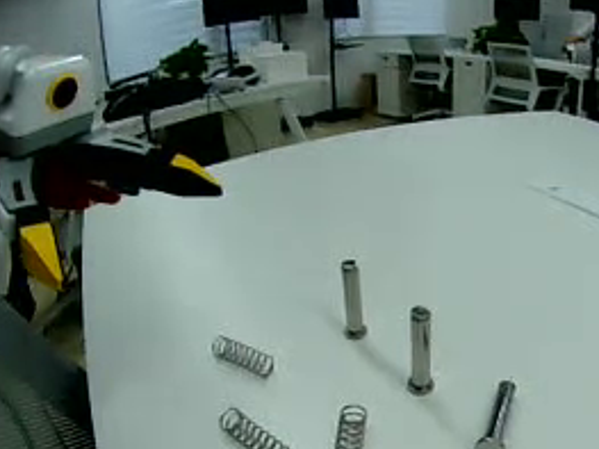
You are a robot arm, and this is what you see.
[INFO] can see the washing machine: False.
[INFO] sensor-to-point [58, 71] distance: 11.9 inches.
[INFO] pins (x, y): [420, 352]
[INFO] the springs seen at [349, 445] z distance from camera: 9.7 inches.
